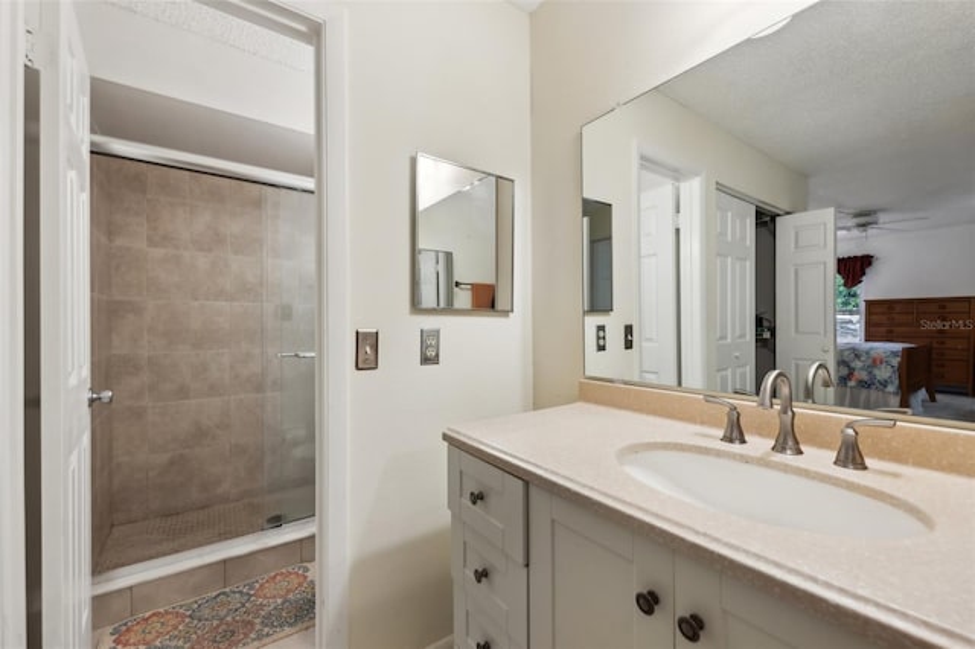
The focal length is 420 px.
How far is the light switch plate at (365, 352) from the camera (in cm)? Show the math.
Opposite edges: (367, 329), (366, 370)
Real size ≈ 12.5 cm
Apparent size = √((367 - 366)² + (370 - 329)²) = 41 px
Depth = focal length × real size / apparent size = 420 × 12.5 / 41 = 128.0 cm
